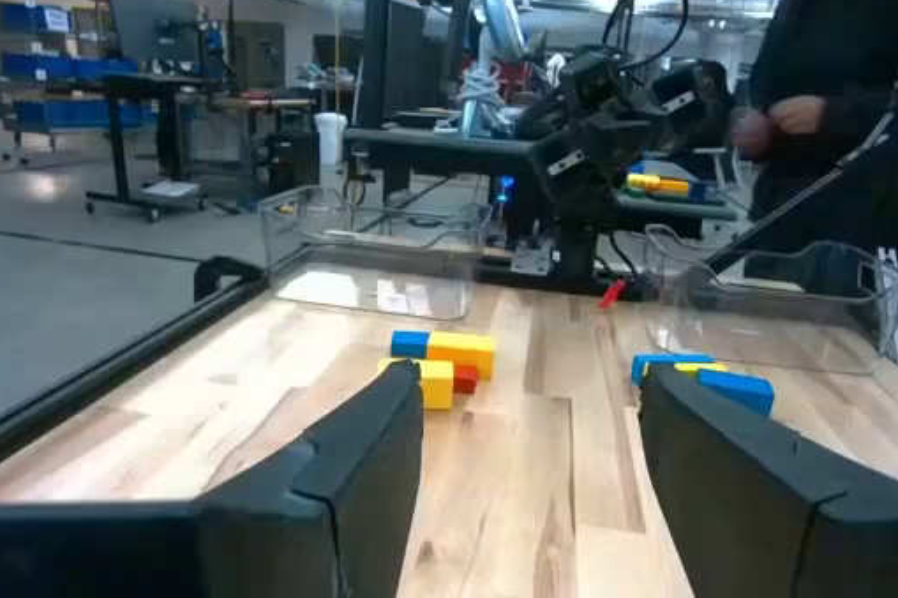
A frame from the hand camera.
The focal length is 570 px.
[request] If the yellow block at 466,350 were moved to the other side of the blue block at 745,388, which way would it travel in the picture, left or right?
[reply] Right.
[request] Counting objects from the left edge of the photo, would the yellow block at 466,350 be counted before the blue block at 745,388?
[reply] Yes.
